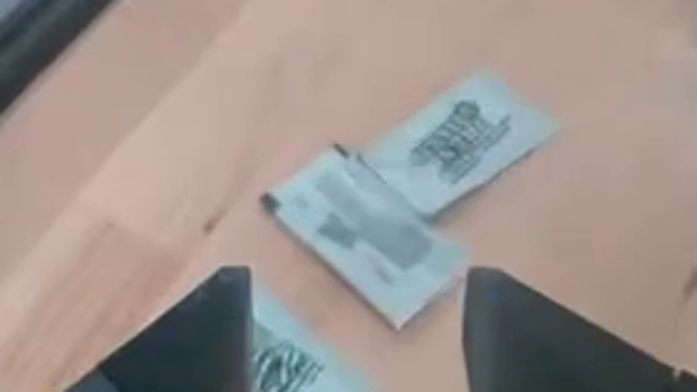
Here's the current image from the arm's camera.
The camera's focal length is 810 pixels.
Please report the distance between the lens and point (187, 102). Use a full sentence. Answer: In camera coordinates, point (187, 102) has a depth of 28.7 centimetres.
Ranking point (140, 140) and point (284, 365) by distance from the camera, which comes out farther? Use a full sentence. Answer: Comparing point (140, 140) with point (284, 365), the object at greater depth is point (140, 140).
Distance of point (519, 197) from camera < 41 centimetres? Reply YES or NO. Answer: YES.
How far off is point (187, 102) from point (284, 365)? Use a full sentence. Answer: The distance from point (284, 365) to point (187, 102) is 10.6 centimetres.
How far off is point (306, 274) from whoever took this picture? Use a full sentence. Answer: The image puts point (306, 274) at a depth of 25.3 centimetres.
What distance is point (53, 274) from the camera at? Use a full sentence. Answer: Seen from the camera, point (53, 274) lies at a depth of 25.0 centimetres.
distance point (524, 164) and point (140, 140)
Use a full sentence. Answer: Measured point to point, point (524, 164) and point (140, 140) are 13.2 centimetres apart.
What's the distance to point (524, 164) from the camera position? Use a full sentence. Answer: Looking through the camera, point (524, 164) is about 27.8 centimetres away.
